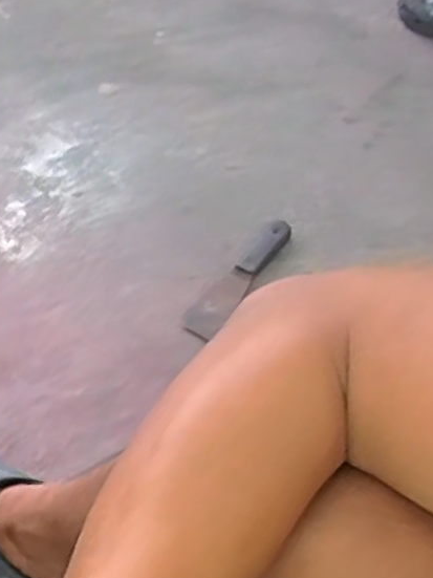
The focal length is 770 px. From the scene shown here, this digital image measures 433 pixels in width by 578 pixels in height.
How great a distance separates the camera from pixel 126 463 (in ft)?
0.950

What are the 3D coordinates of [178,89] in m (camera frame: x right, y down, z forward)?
(-0.062, -0.319, 1.273)

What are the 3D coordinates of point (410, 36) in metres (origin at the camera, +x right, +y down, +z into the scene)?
(0.333, -0.433, 1.398)

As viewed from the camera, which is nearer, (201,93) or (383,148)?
(383,148)

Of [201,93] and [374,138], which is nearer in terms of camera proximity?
[374,138]

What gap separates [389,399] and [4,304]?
2.224ft

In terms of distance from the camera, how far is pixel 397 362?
11.26 inches

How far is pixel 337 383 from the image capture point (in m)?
0.298

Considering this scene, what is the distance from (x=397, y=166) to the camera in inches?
43.41

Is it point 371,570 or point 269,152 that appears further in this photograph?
point 269,152

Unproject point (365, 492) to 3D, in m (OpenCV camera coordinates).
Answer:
(0.060, 0.082, 0.311)

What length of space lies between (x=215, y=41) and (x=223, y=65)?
0.082 m

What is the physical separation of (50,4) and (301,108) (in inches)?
19.98

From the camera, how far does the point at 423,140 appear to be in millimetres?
1143

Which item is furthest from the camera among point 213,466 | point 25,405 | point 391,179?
point 391,179

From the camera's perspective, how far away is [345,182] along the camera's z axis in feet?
3.521

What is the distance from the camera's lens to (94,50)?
1308 millimetres

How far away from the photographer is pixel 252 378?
29.3cm

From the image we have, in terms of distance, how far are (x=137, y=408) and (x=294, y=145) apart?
483 millimetres

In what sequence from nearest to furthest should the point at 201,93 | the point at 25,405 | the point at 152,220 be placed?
the point at 25,405, the point at 152,220, the point at 201,93

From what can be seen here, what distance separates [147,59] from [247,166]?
37.5cm

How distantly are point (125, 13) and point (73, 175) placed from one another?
0.475 metres

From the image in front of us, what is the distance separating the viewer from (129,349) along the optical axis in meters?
0.855
